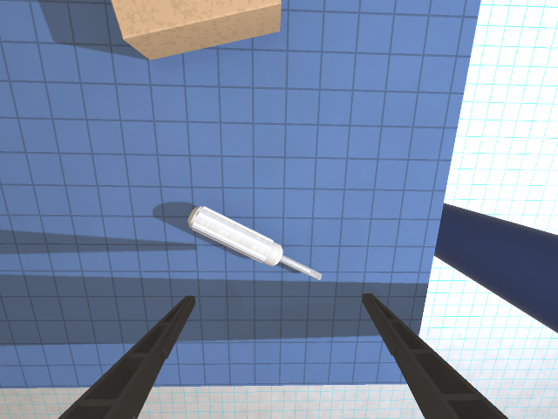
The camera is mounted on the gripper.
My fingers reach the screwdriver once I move 24 millimeters to the left, 17 millimeters up and 41 millimeters forward.
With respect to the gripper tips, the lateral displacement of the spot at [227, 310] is 41 millimeters to the left.
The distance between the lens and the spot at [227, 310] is 189 millimeters.
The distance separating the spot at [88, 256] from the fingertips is 154 millimeters.
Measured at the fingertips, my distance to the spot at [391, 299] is 118 millimeters.
